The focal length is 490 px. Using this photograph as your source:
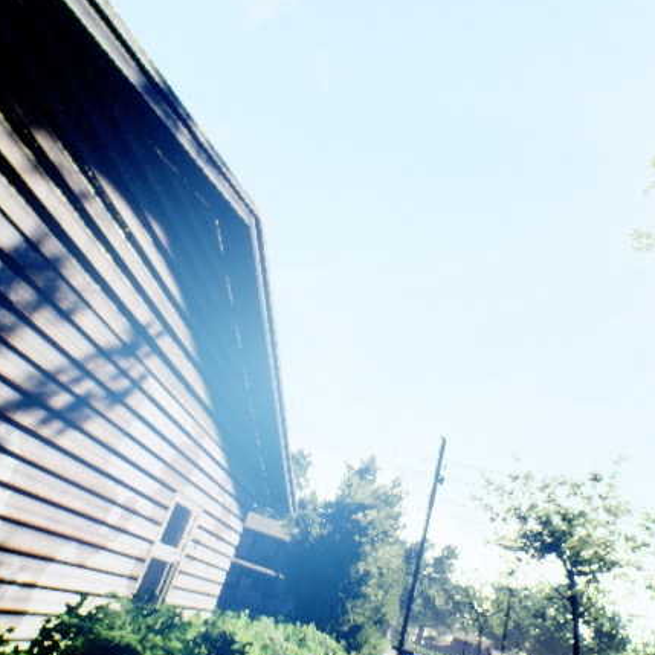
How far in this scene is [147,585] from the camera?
8451 mm

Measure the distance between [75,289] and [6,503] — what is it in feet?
6.09

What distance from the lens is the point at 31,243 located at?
381 cm

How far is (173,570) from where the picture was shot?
6.72 meters

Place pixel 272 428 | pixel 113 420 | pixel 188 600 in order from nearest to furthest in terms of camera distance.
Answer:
pixel 113 420
pixel 188 600
pixel 272 428

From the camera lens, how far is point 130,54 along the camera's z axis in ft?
12.5

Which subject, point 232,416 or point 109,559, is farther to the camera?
point 232,416

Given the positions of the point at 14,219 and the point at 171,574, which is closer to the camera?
the point at 14,219

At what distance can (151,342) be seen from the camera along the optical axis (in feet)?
17.8

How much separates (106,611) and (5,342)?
2.17 meters

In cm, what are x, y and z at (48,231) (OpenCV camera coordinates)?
(-219, -73, 395)

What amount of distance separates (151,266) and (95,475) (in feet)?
7.33

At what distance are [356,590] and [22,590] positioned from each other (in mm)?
10466

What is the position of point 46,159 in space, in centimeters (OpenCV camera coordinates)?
(-212, -124, 387)

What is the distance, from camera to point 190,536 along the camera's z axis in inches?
274

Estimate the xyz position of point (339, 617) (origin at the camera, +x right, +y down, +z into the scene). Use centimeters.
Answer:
(32, 753, 1183)

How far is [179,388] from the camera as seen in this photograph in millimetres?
6108

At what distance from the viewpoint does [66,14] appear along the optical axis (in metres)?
3.37

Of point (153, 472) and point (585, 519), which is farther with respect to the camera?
point (585, 519)

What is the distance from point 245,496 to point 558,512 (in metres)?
44.8

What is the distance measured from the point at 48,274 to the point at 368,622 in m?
13.2

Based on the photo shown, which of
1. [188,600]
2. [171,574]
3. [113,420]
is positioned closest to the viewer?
[113,420]

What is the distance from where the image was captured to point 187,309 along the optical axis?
6.02 meters
